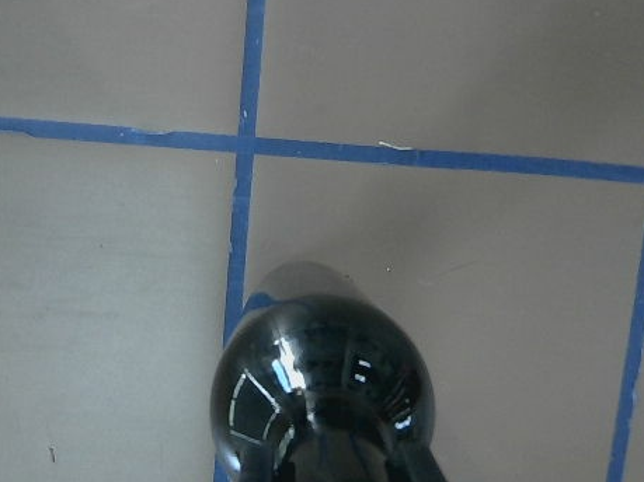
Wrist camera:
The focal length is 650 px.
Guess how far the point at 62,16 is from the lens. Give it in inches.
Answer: 14.0
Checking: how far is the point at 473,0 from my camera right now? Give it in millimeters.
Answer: 368
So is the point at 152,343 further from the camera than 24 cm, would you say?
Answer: Yes.
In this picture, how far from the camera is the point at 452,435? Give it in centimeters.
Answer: 39.7
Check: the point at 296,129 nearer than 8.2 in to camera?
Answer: No.
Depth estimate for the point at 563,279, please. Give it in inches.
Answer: 15.4
